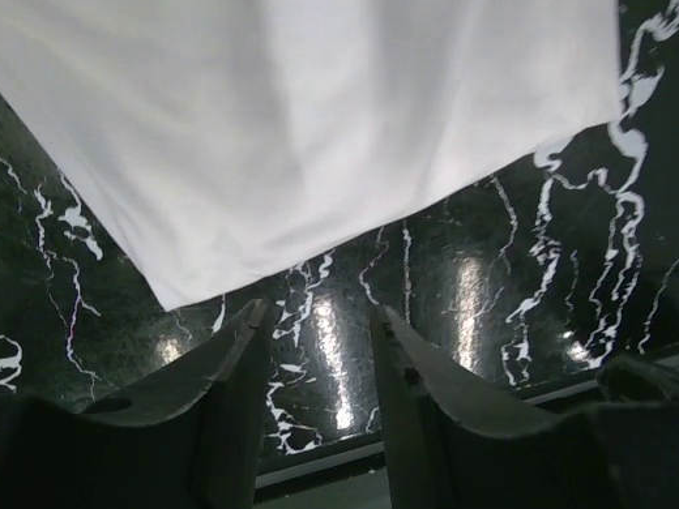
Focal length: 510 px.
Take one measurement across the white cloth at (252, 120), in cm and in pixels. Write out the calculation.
Physical span ≈ 24.0 cm
Edges: (24, 120), (605, 120)
Span in the image = 605 − 24 = 581 px
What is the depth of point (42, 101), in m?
0.17
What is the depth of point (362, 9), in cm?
17.5
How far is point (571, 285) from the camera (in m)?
0.30
